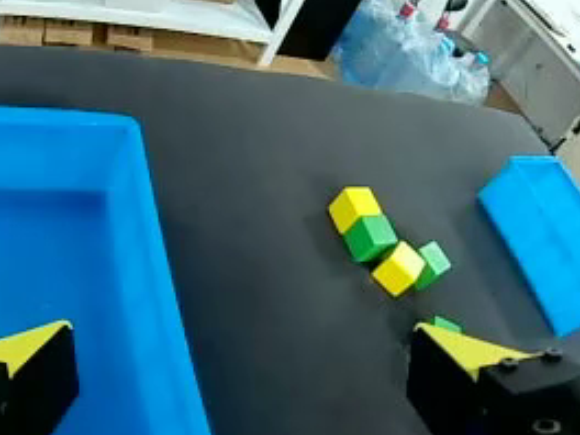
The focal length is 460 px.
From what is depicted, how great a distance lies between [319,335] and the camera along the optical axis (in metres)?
0.343

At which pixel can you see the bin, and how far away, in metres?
(14, 264), 0.255 metres

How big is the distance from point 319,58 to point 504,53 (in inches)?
62.46

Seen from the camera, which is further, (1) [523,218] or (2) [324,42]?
(2) [324,42]

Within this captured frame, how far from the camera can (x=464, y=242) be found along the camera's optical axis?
1.644 ft

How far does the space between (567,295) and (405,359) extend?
25.0 cm

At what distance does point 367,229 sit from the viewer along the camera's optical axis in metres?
0.393

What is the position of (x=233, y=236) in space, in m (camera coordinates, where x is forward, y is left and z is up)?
(0.359, 0.043, -0.015)

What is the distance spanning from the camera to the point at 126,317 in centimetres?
27.1

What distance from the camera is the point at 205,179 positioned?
0.379 metres

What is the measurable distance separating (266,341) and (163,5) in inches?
58.58

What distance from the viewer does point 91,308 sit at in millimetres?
268

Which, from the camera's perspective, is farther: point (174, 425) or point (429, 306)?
point (429, 306)

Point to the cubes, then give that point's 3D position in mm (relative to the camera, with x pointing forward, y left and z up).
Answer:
(394, 269), at (390, -90, -45)

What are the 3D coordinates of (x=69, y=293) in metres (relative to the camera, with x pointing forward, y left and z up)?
(0.266, 0.137, -0.051)

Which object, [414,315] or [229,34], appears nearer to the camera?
[414,315]

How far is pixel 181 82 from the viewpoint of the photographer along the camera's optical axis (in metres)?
0.436

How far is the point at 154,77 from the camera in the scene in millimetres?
422

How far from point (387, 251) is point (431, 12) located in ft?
8.077
